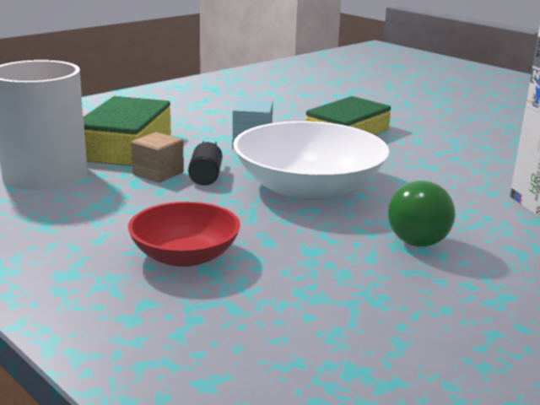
**The sponge at pixel (x=123, y=127) — depth?**
~723 millimeters

**Is the block at pixel (x=157, y=157) at less than 1000 millimeters from the camera? (yes/no)**
yes

**From the camera's point of view, is the ball at pixel (x=421, y=213) more than 800 millimeters away? (yes/no)**
no

**How far back from the lens is the bowl at pixel (x=184, y=232)?**
~595 millimeters

**Distance from the sponge at pixel (x=123, y=127) to the ball at pixel (x=421, y=213)?**
~313 millimeters

**At what distance from the camera does the point at (x=186, y=245) appear?**
~580 millimeters

**Could you estimate how far the point at (x=380, y=210) is from the camera?**
~660 millimeters

**In the actual world, the point at (x=366, y=226) is how far from the block at pixel (x=157, y=157)?**
~207 millimeters

